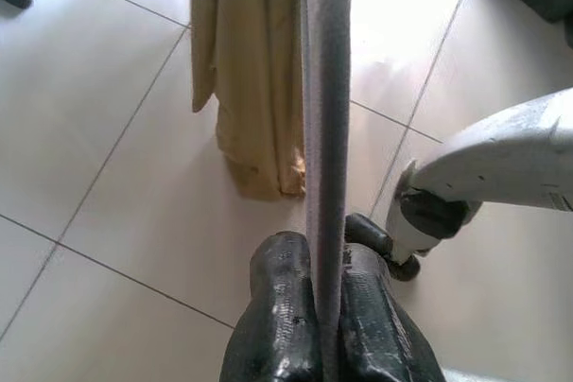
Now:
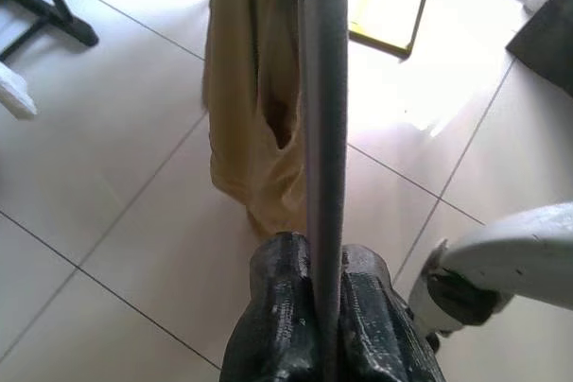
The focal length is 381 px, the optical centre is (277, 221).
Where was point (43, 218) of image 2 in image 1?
[12, 199]
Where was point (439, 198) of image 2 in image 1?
[407, 126]
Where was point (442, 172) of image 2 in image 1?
[408, 100]
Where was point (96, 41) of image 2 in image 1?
[30, 1]
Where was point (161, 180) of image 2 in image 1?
[127, 144]
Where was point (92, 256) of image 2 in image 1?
[71, 228]
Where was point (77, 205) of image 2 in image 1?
[44, 181]
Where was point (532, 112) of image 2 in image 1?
[492, 28]
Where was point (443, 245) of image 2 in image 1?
[412, 166]
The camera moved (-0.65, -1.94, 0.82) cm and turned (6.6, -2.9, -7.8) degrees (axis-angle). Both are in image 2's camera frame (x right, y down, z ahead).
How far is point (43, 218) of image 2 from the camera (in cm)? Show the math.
Match in image 1: (12, 199)
Lens distortion: small
With the camera's turn undone = (12, 199) rotated by (-6.6, 2.9, 7.8) degrees = (43, 210)
Parallax in y = 210 - 218 = -8 px, too small to triangulate
Depth ≈ 81.6 cm
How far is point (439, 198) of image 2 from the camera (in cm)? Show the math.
Match in image 1: (407, 126)
Lens distortion: small
With the camera's turn undone = (407, 126) rotated by (-6.6, 2.9, 7.8) degrees = (435, 190)
Parallax in y = 190 - 198 = -8 px, too small to triangulate
Depth ≈ 88.3 cm
